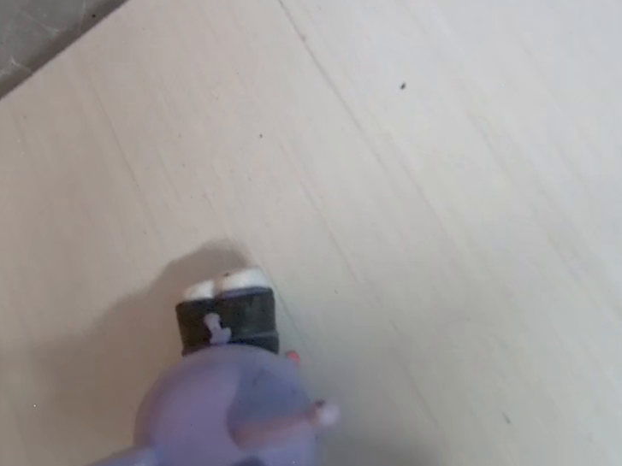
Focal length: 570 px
What's the range from the camera to the spot at pixel (512, 440) (mm)? Tell me briefly.
The camera is 121 mm from the spot at pixel (512, 440).
Please tell me the depth of the spot at pixel (30, 441) as seen from the camera. [mm] Tell me briefly.
Approximately 140 mm.
Give the depth of the spot at pixel (4, 449) relative to the camera. [mm] Tell me briefly.
I'd estimate 141 mm.
Depth reading at the spot at pixel (443, 445) (mm)? Tell me briefly.
Roughly 123 mm.
If I drew a straight line from the spot at pixel (155, 85) to the spot at pixel (4, 449), how long would it be (mm)? Tell me briefly.
Around 99 mm.
